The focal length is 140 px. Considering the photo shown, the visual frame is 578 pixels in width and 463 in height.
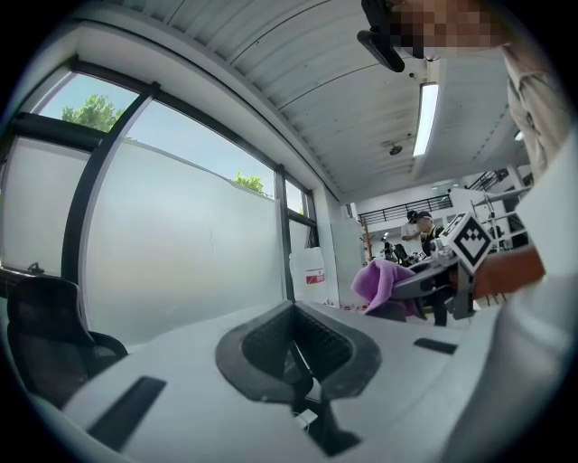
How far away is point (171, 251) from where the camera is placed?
697 millimetres

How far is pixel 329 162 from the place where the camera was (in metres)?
2.377

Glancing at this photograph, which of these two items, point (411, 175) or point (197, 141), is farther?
point (411, 175)

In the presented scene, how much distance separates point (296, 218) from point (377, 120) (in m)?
1.883

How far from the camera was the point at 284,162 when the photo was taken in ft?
6.098

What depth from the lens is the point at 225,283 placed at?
3.175 feet

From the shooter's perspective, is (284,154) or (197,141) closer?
(197,141)

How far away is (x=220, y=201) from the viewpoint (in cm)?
108.3

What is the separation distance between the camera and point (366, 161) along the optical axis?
2.322 metres

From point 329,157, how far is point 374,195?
1.774 m

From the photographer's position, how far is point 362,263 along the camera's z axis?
2.017 m

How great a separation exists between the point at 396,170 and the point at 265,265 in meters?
3.448

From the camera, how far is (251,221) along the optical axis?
1.337 m

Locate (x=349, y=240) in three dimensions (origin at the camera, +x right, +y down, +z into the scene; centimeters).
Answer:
(96.4, 16.8, 214.2)

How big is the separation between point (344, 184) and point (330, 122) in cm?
192.4

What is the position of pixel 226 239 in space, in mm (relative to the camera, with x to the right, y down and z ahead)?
(-535, 70, 1065)

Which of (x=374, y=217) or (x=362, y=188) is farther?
(x=374, y=217)

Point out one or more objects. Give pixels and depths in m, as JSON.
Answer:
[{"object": "cloth", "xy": [385, 282], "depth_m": 0.183}]
